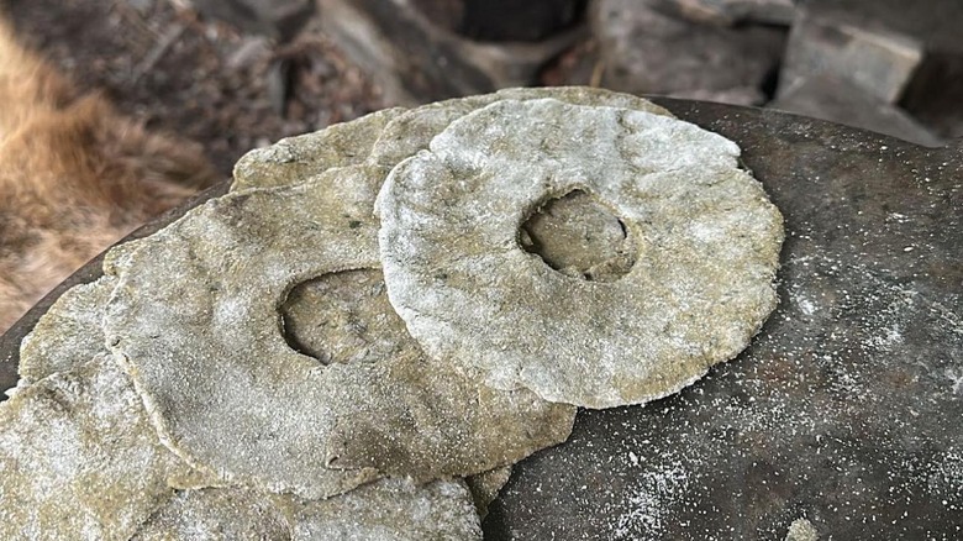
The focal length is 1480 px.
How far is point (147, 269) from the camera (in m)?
0.62
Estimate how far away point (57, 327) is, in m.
0.62
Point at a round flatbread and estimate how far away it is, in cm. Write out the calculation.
Location: (294, 393)
Edges: (131, 263), (516, 460)
Size in pixels = sqrt((516 - 131)^2 + (460 - 263)^2) = 432 px
Real size: about 17.0 cm
Depth = focal length * real size / size in pixels = 1480 * 17.0 / 432 = 58.2 cm
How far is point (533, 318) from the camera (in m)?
0.59
